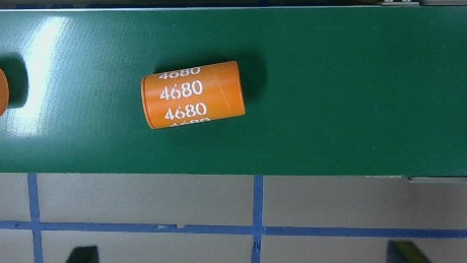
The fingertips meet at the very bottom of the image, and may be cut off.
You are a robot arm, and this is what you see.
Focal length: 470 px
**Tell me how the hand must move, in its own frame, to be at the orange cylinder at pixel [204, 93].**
1.3 cm to the left, then 2.5 cm up, then 22.5 cm forward

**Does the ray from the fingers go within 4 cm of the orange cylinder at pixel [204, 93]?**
yep

